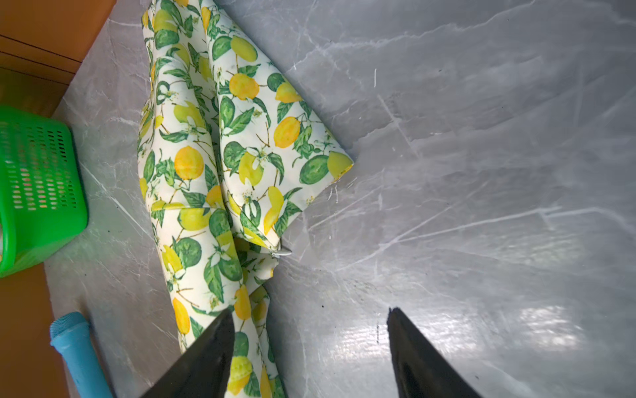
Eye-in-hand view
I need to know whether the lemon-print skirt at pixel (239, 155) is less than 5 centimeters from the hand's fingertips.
no
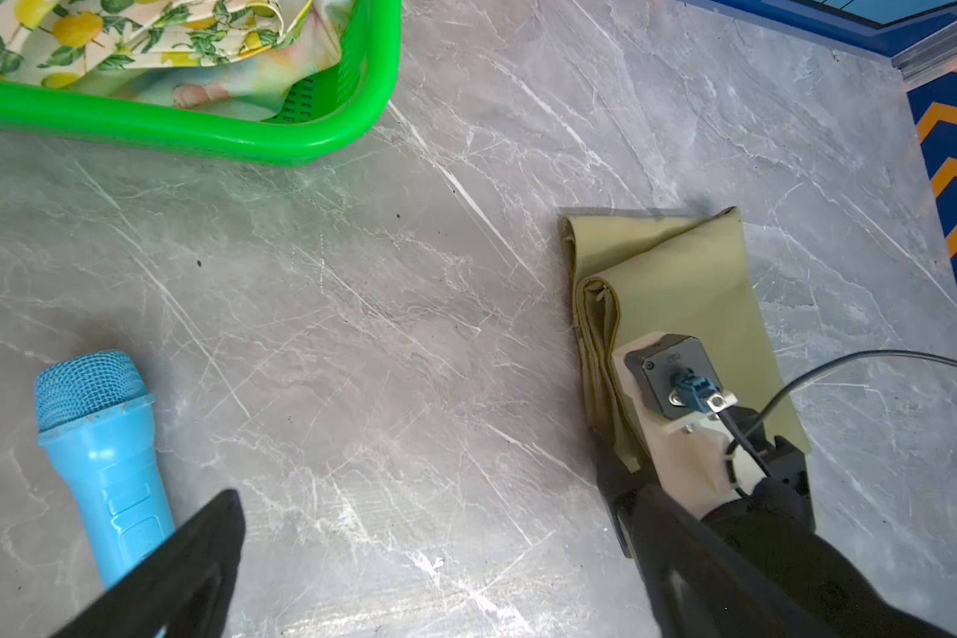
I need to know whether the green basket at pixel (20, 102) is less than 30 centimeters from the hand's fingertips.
yes
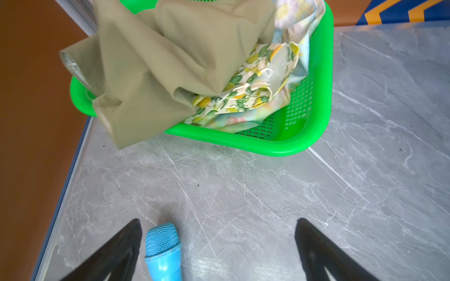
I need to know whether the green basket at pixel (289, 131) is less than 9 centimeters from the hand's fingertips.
no
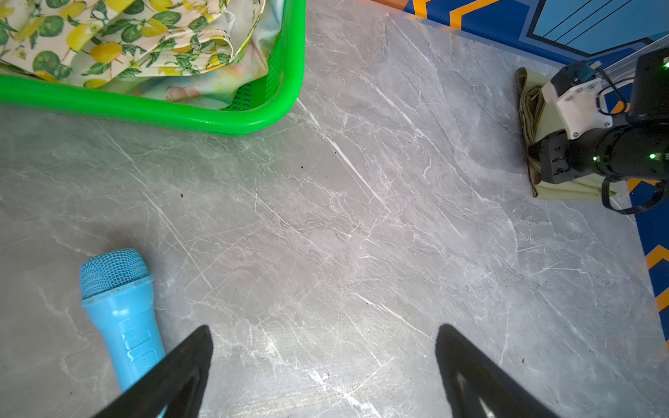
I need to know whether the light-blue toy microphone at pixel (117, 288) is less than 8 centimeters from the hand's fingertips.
no
